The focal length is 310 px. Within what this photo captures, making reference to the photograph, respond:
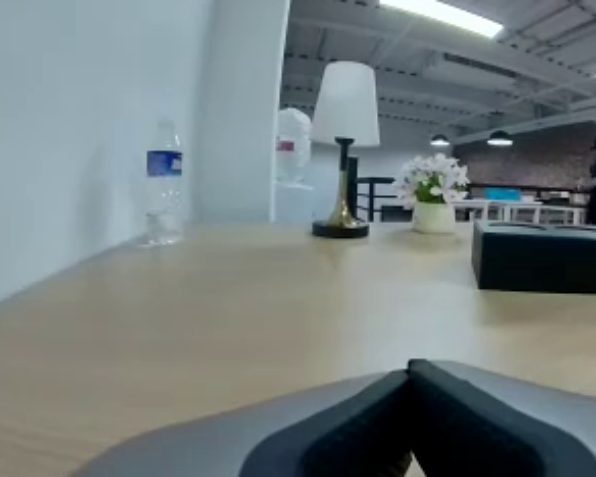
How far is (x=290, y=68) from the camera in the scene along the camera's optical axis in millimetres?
4039

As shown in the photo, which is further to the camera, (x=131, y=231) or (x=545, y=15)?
(x=545, y=15)

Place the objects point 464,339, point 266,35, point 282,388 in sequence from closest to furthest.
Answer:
point 282,388 < point 464,339 < point 266,35

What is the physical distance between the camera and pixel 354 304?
11.67 inches

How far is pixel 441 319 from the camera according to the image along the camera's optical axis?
9.72 inches

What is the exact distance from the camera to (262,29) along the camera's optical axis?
3.404ft

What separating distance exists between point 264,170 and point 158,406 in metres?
1.03

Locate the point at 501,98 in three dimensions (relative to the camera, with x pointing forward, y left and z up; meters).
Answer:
(3.257, -2.628, 1.924)

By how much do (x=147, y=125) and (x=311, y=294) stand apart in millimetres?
552

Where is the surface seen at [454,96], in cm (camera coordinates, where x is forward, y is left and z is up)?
(344.3, -197.2, 191.3)

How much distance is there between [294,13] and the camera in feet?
8.91

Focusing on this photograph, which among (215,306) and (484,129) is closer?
(215,306)

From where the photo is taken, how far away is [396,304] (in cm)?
28.7

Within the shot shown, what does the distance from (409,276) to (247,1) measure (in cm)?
117.9

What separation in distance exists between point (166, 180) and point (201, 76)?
0.60 metres

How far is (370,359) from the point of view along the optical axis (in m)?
0.20

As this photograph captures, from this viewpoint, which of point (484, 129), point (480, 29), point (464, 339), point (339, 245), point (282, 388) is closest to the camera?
point (282, 388)

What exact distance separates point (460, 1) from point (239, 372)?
3.32 m

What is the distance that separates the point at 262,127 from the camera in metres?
1.11

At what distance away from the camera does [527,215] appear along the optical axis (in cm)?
268.0

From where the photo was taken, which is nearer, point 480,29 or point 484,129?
point 480,29

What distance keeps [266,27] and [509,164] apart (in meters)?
3.79

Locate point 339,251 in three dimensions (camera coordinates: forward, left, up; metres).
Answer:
(0.521, -0.069, -0.023)
